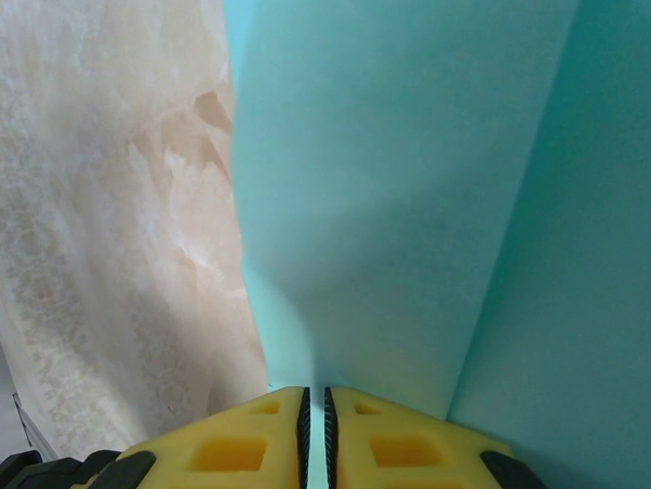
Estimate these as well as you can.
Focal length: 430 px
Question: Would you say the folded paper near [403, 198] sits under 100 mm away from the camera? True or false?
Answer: True.

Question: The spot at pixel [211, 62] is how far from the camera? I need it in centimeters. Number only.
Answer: 9.2

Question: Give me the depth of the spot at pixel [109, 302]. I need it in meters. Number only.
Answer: 0.179

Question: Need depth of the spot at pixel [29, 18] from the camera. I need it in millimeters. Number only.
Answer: 156

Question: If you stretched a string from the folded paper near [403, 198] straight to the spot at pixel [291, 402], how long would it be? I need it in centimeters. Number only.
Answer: 4.3

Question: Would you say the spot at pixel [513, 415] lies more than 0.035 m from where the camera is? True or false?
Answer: True.

